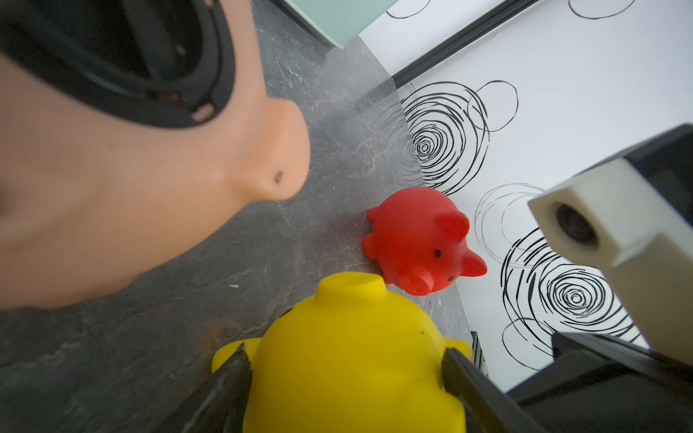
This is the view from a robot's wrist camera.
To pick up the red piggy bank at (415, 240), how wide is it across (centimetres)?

About 10.4 centimetres, judging by the image.

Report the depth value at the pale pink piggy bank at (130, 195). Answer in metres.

0.039 metres.

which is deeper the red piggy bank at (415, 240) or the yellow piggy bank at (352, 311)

The red piggy bank sits farther back.

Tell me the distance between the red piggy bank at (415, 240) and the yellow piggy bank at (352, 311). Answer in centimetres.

Just about 15.6 centimetres.

